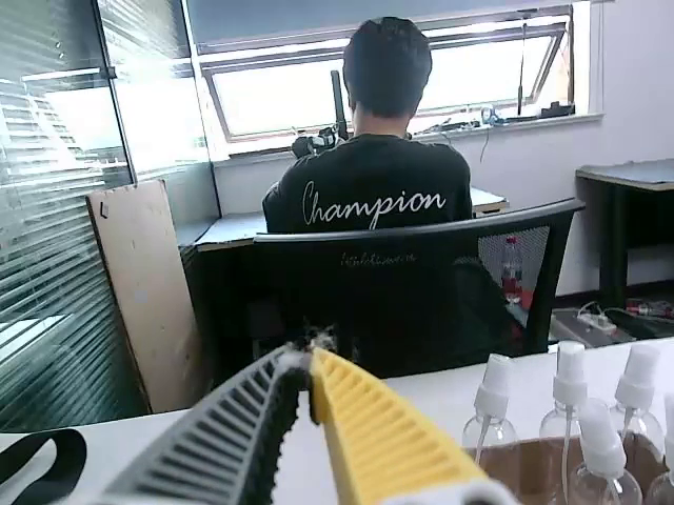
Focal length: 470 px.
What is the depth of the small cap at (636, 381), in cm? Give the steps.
Physical span ~ 4.6 cm
Endpoints: (631, 407), (644, 344)
Apparent span = sqrt((644 - 631)**2 + (407 - 344)**2) = 64 px
Distance = focal length * physical span / apparent span = 470 * 4.6 / 64 = 33.8 cm
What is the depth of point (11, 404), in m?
0.798
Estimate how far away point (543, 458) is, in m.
0.378
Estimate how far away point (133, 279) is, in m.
1.328
